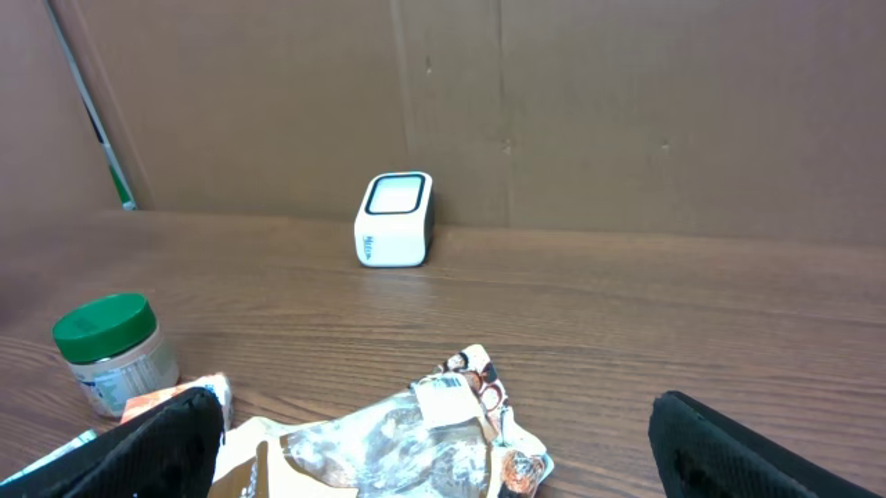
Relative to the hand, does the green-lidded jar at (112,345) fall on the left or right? left
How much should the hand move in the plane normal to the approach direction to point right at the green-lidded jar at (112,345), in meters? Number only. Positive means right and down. -0.253, 0.140
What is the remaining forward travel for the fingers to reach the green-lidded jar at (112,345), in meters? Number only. 0.207
